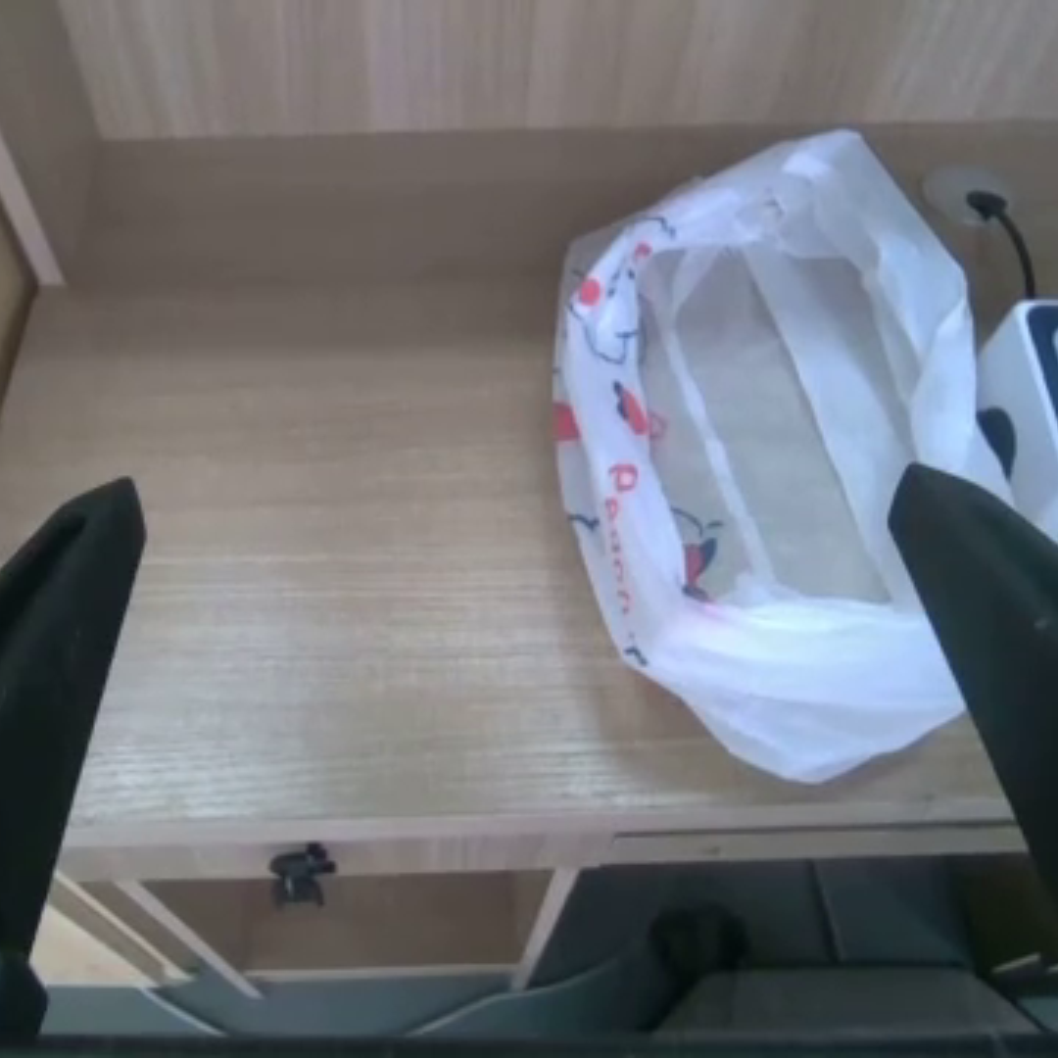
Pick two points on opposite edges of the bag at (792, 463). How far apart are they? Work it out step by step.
Physical size ~ 20.0 cm
Opposite edges: (569, 509), (975, 426)
Apparent size = sqrt((975 - 569)**2 + (509 - 426)**2) = 414 px
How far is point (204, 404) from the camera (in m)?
0.537
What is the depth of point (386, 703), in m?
0.440
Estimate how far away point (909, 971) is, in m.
1.034
